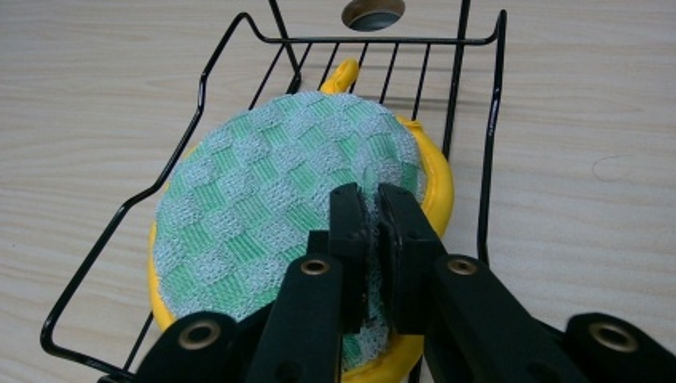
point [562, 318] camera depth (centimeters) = 14
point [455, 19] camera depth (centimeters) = 25
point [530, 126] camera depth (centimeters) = 19
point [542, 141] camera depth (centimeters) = 18
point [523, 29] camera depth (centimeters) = 23
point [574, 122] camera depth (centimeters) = 19
